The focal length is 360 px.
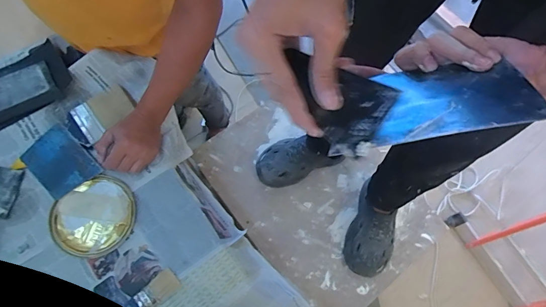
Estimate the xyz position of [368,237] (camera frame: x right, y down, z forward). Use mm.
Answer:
(238, 208, 902)

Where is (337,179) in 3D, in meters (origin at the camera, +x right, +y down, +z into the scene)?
(0.181, 0.073, 1.025)

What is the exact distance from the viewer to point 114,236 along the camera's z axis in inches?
26.73

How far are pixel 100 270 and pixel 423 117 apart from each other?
2.037ft

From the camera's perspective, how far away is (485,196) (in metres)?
1.669

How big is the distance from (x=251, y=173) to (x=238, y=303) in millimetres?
422

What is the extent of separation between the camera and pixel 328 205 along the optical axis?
0.997m

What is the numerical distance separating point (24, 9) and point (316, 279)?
108.4 centimetres

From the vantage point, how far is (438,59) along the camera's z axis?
0.312 metres

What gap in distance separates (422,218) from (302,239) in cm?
34.2

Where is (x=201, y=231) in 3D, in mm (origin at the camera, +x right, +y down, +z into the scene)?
(-138, 150, 703)

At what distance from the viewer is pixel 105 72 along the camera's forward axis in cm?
77.3

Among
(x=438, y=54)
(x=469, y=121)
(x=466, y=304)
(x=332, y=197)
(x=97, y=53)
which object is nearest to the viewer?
(x=469, y=121)

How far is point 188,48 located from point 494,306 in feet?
5.308

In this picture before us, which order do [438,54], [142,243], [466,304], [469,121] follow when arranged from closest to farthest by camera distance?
1. [469,121]
2. [438,54]
3. [142,243]
4. [466,304]

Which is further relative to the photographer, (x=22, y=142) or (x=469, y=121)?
(x=22, y=142)

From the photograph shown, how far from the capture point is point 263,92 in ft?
5.971

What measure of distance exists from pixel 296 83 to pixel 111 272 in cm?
56.5

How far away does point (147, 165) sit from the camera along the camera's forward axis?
2.389 ft

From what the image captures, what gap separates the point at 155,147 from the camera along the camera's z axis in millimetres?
715

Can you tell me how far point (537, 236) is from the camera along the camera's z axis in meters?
1.616

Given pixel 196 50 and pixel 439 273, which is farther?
pixel 439 273
